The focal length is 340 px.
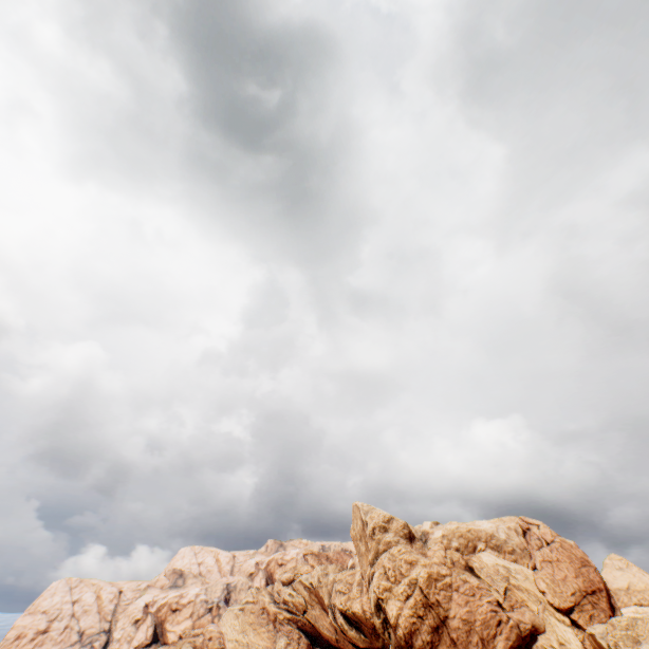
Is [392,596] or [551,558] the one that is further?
[551,558]

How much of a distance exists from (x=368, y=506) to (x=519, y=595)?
2988cm

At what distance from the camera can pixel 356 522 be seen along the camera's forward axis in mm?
74747

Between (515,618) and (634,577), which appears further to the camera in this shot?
(634,577)

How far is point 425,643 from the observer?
50.4 m

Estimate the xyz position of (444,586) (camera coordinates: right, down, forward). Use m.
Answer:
(19.82, 44.43, 54.35)

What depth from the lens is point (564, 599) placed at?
55321 millimetres

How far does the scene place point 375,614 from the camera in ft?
187

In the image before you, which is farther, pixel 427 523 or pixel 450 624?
pixel 427 523

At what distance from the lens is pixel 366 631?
68.7 metres

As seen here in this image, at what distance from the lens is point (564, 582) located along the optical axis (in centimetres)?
5773

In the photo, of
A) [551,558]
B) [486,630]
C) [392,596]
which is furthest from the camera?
[551,558]

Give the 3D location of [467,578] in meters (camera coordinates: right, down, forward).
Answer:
(24.34, 44.50, 56.03)

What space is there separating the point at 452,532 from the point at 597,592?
23.7 metres

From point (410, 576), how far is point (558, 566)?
2796 centimetres

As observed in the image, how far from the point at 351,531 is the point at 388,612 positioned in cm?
2248

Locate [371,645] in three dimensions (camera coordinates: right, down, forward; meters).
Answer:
(10.02, 69.19, 69.02)

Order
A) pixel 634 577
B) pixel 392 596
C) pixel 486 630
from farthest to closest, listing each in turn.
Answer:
1. pixel 634 577
2. pixel 392 596
3. pixel 486 630

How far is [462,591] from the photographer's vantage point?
178 ft

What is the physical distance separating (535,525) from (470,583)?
26.5 m

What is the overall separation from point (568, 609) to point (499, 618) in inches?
538

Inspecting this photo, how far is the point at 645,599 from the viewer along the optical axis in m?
62.5

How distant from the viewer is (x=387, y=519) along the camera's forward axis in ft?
226
